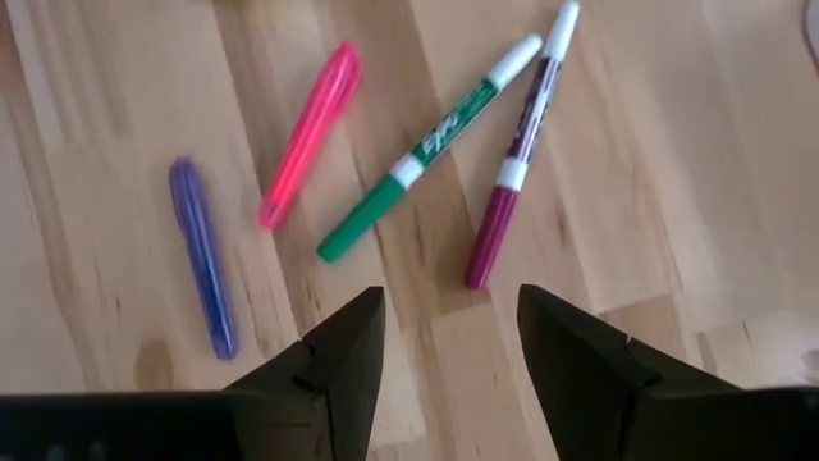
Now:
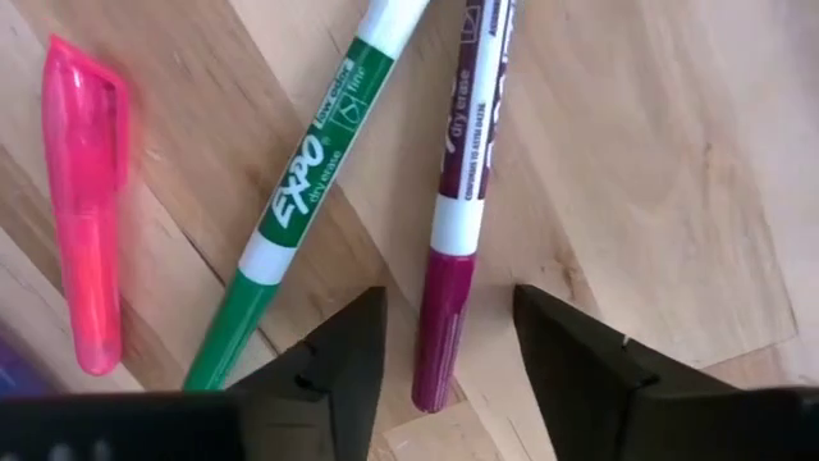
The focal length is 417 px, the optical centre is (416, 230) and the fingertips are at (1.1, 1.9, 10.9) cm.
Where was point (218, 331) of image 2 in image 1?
[355, 216]
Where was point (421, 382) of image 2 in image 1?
[473, 266]
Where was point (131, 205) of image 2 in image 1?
[331, 132]
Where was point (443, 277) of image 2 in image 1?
[500, 197]
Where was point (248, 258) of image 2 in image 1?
[400, 166]
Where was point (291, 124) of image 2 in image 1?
[435, 113]
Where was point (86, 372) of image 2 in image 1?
[263, 220]
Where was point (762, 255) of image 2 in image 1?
[662, 238]
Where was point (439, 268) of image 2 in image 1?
[499, 192]
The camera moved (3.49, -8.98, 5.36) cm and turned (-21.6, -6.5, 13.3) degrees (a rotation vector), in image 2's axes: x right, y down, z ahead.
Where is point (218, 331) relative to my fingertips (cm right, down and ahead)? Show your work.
Same point in image 1: (355, 216)
Lens distortion: small
Corrected for the turn = (355, 216) rotated by (21.6, 6.5, -13.3) degrees = (379, 61)
Parallax in y = 61 - 331 = -270 px
Pixels from centre = 61 - 230 = -169 px
Depth = (focal length * move down - pixels from centre * move ahead) / parallax = (417 * (-8.98) - (-169) * 5.36) / (-270) = (-3744.66 - (-905.84)) / (-270) = -2838.82 / (-270) = 10.5 cm
Right of the camera = (x - centre x) * depth / focal length = (218 - 416) * 10.5 / 417 = -5.0 cm
Down from the camera = (y - centre y) * depth / focal length = (331 - 230) * 10.5 / 417 = 2.5 cm
From the fingertips = (right, down, depth) - fingertips = (-5.0, 2.5, 10.5) - (1.1, 1.9, 10.9) = (-6.1, 0.6, -0.4) cm
Between the fingers? no
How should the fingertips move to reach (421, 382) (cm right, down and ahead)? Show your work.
Same point in image 1: (473, 266)
Lens distortion: small
Corrected for the turn = (473, 266) rotated by (21.6, 6.5, -13.3) degrees = (514, 84)
Parallax in y = 84 - 382 = -298 px
Pixels from centre = 84 - 230 = -146 px
Depth = (focal length * move down - pixels from centre * move ahead) / parallax = (417 * (-8.98) - (-146) * 5.36) / (-298) = (-3744.66 - (-782.56)) / (-298) = -2962.1 / (-298) = 9.9 cm
Right of the camera = (x - centre x) * depth / focal length = (421 - 416) * 9.9 / 417 = 0.1 cm
Down from the camera = (y - centre y) * depth / focal length = (382 - 230) * 9.9 / 417 = 3.6 cm
From the fingertips = (right, down, depth) - fingertips = (0.1, 3.6, 9.9) - (1.1, 1.9, 10.9) = (-1.0, 1.7, -1.0) cm
Between the fingers? maybe
